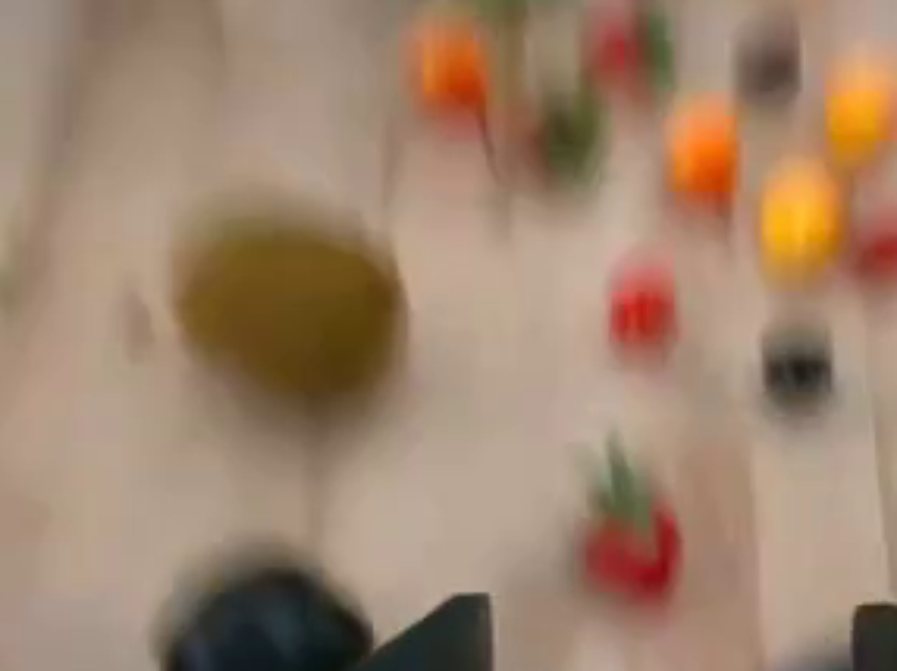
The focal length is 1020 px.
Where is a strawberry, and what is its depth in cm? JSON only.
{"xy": [631, 553], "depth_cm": 29.9}
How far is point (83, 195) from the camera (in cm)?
35.8
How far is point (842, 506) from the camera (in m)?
0.333
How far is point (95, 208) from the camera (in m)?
0.356
